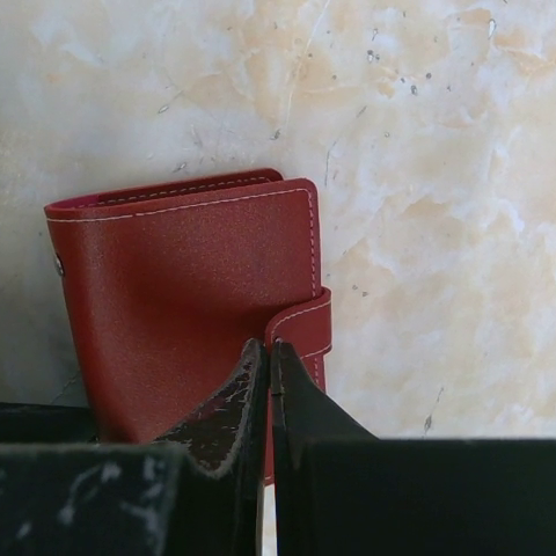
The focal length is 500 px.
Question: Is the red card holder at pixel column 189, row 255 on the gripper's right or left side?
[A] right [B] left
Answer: B

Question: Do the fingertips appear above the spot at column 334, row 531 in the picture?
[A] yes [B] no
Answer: A

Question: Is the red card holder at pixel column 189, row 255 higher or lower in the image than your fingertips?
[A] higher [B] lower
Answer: A

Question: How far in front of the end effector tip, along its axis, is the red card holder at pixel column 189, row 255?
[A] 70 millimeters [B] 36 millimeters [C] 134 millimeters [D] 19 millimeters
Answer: D

